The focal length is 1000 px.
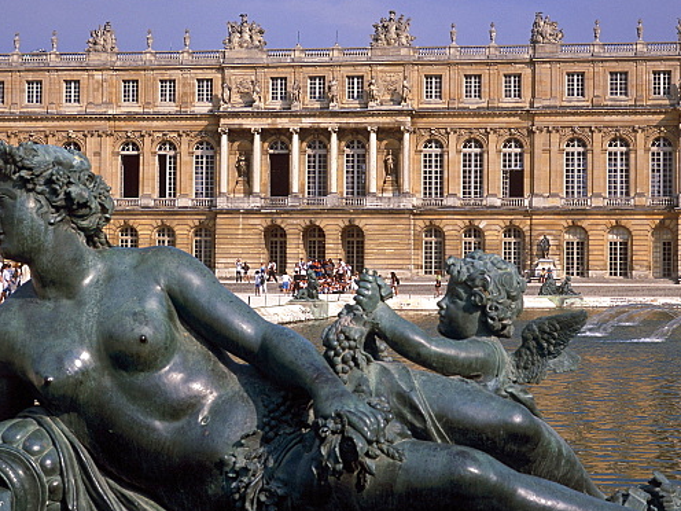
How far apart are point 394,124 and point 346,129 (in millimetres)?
2670

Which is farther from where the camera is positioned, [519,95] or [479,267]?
[519,95]

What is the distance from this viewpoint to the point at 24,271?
39.1 metres

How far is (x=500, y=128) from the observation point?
53.9 metres

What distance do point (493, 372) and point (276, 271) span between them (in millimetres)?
49027

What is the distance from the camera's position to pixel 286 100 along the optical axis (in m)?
55.0

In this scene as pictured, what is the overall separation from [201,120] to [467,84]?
1488 centimetres

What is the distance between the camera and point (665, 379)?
1483 centimetres

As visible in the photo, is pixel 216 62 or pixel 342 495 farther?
pixel 216 62

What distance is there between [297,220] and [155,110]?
34.2ft

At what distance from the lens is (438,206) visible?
53.9 meters

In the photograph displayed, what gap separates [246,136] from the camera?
181 ft

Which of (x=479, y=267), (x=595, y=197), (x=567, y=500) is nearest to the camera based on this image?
(x=567, y=500)

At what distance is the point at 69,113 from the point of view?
56.4m

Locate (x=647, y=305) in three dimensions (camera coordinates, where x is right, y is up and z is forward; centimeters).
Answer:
(1029, -167, 3376)

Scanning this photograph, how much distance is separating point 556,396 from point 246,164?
145 ft

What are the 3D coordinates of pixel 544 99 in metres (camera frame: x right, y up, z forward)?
(10.88, 8.34, 53.37)

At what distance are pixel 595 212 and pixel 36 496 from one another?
170 feet

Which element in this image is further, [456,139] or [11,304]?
[456,139]

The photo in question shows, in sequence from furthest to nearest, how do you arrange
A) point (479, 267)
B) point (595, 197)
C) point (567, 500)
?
1. point (595, 197)
2. point (479, 267)
3. point (567, 500)

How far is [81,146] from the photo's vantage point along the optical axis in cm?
5839

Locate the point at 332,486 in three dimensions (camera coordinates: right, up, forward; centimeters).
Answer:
(-2, -66, 290)

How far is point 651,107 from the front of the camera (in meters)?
52.2
